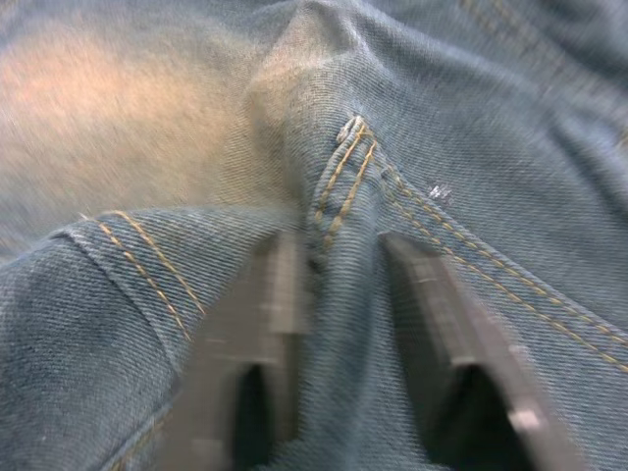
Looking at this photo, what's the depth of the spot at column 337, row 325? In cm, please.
8.6 cm
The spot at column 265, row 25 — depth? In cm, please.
14.6 cm
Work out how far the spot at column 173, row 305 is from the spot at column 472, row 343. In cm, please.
6.6 cm
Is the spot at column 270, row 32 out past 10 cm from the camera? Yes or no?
yes
